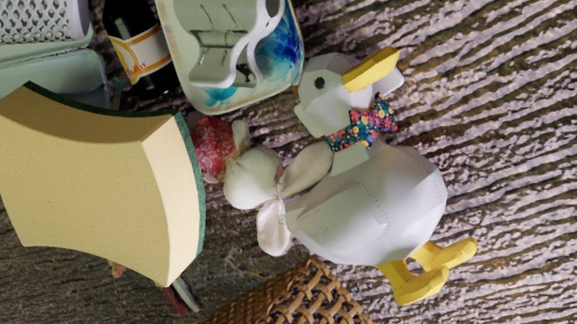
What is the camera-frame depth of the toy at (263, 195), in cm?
120.6
